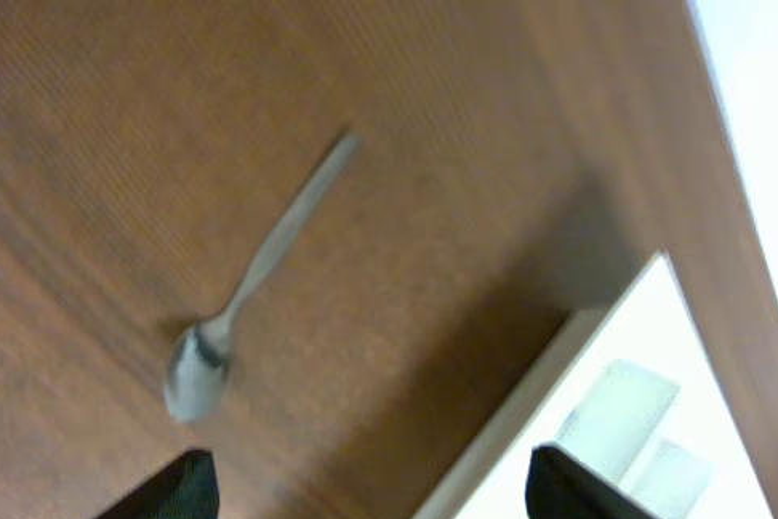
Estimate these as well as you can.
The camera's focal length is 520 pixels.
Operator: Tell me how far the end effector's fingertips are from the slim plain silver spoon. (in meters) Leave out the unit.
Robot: 0.138
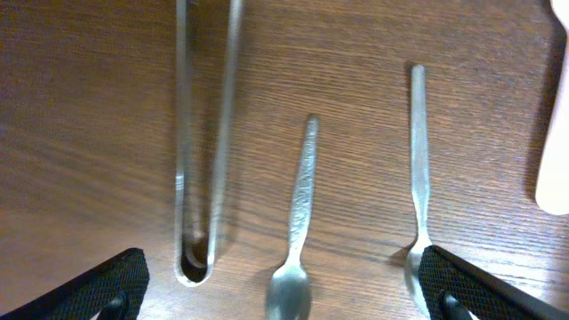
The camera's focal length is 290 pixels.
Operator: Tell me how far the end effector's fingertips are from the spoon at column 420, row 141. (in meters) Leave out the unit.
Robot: 0.111
